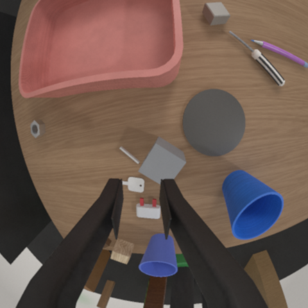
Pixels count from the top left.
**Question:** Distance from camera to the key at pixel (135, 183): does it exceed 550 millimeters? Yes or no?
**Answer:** no

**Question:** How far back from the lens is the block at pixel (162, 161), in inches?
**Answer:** The camera is 6.8 inches from the block at pixel (162, 161).

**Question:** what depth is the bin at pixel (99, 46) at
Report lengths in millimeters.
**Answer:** It's about 168 millimeters away.

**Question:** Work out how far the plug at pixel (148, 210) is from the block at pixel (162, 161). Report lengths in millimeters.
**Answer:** Around 110 millimeters, point to point.

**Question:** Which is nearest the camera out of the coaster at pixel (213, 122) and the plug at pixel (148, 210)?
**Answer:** It looks like the coaster is nearer.

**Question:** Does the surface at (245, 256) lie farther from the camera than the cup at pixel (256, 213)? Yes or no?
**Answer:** yes

